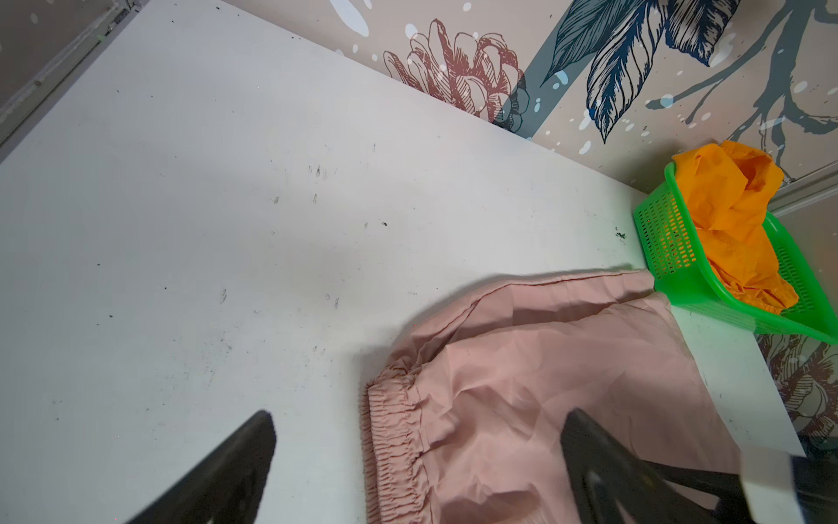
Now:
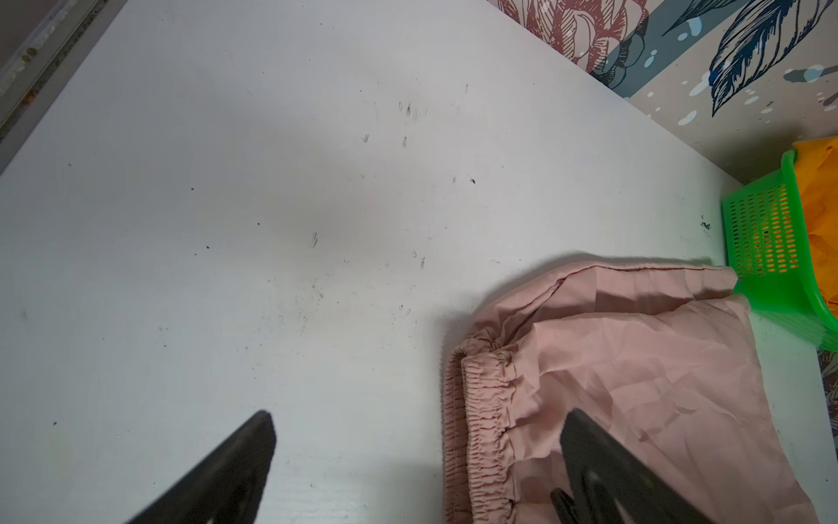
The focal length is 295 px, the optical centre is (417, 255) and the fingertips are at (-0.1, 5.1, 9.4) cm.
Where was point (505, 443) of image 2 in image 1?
[419, 469]
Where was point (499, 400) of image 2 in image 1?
[407, 424]
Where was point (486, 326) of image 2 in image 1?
[403, 355]
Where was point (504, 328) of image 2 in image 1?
[420, 355]
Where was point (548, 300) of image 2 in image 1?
[464, 322]
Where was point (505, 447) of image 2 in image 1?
[419, 473]
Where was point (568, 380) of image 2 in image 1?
[489, 396]
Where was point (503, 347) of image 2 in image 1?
[410, 372]
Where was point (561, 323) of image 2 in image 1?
[472, 341]
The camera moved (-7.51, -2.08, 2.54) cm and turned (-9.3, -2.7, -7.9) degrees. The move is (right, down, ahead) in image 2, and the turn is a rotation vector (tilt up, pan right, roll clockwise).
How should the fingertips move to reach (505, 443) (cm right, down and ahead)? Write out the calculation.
In image 1: (419, 469)
Lens distortion: small
Without the rotation = (419, 469) rotated by (9.3, 2.7, 7.9) degrees = (408, 402)
Parallax in x = 408 - 505 = -97 px
Pixels from centre = 408 - 417 = -9 px
Depth = (focal length × move right - pixels from centre × move ahead) / parallax = (295 × (-7.51) - (-9) × 2.54) / (-97) = (-2215.45 - (-22.86)) / (-97) = -2192.59 / (-97) = 22.6 cm
Right of the camera ≈ 6.8 cm
Down from the camera ≈ 13.4 cm
From the fingertips = (right, down, depth) - fingertips = (6.8, 13.4, 22.6) - (-0.1, 5.1, 9.4) = (6.9, 8.3, 13.2) cm
Would closing now pinch that exact spot? no
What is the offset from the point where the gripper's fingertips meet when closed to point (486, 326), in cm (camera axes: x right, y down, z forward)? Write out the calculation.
In image 1: (403, 355)
Lens distortion: small
Without the rotation = (403, 355) rotated by (9.3, 2.7, 7.9) degrees = (407, 302)
Parallax in x = 407 - 486 = -79 px
Pixels from centre = 407 - 417 = -10 px
Depth = (focal length × move right - pixels from centre × move ahead) / parallax = (295 × (-7.51) - (-10) × 2.54) / (-79) = (-2215.45 - (-25.4)) / (-79) = -2190.05 / (-79) = 27.7 cm
Right of the camera ≈ 6.5 cm
Down from the camera ≈ 6.2 cm
From the fingertips = (right, down, depth) - fingertips = (6.5, 6.2, 27.7) - (-0.1, 5.1, 9.4) = (6.6, 1.1, 18.3) cm
Would closing now pinch that exact spot? no
